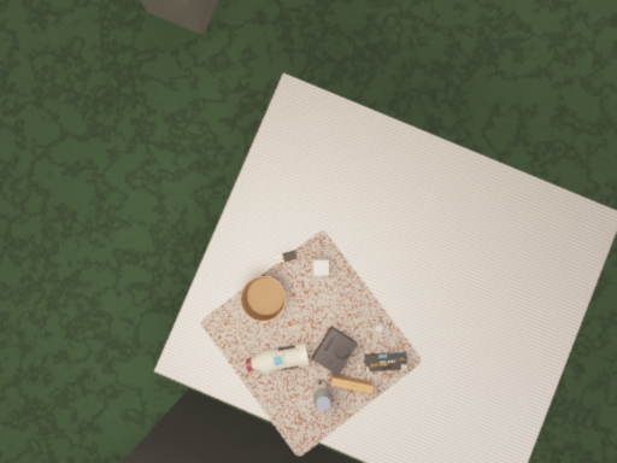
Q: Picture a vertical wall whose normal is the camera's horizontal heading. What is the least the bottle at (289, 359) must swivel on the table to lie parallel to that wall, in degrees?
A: 10
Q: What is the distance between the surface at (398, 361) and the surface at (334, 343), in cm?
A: 16.1
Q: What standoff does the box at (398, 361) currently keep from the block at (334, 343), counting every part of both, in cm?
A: 3.2
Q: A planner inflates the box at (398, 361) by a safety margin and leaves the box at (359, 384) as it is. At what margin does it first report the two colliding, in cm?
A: 2.1
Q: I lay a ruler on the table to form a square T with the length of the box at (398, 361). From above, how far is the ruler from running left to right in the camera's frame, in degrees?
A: 86
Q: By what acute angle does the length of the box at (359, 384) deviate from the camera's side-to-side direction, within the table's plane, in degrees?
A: 12
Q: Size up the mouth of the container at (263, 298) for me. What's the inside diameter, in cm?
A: 9.9
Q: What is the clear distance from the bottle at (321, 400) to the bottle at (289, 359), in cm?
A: 4.5
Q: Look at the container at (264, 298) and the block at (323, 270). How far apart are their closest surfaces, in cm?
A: 7.6
